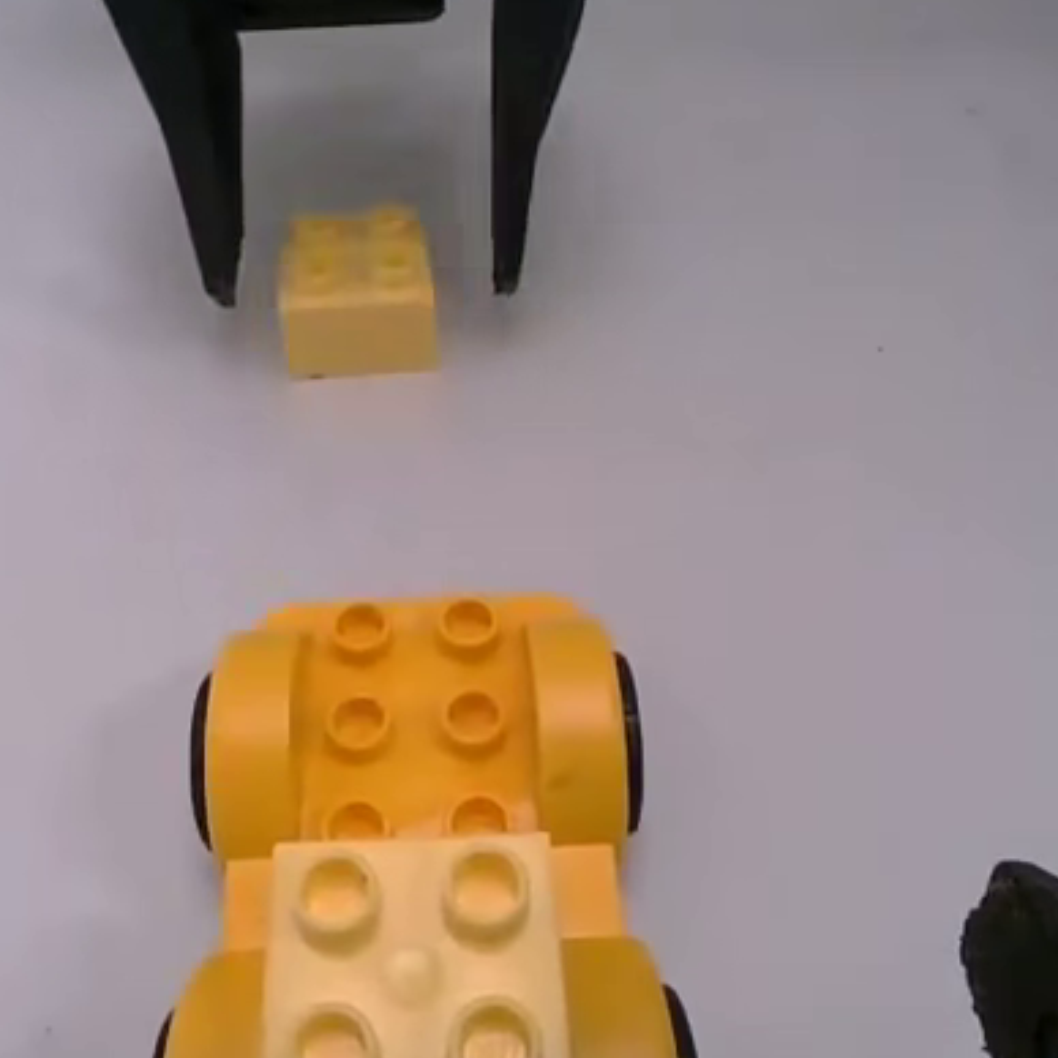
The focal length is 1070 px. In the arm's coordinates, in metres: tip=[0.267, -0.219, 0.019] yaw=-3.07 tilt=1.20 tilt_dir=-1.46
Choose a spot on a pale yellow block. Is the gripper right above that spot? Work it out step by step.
Pale yellow block: at (415, 1021)
Spot straight below the gripper: (467, 1001)
Error right in the picture: about -0.005 m
Error up in the picture: about -0.002 m
Picture right, in the arm's axes = (cos(yaw), sin(yaw)) = (cos(-3.07), sin(-3.07)) = (-0.997, -0.072)
Picture up, in the arm's axes = (-sin(yaw), cos(yaw)) = (0.072, -0.997)
Move = error right * picture right + error up * picture up = -0.005 * (-0.997, -0.072) + (-0.002) * (0.072, -0.997) = (0.005, 0.002) m
Goal = tip + move = (0.267, -0.219) + (0.005, 0.002) = (0.272, -0.217) m
Length of the move = sqrt(0.005^2 + 0.002^2) = 0.005 m
Lined up (within 0.02 m)? 0.005 < 0.02, so yes
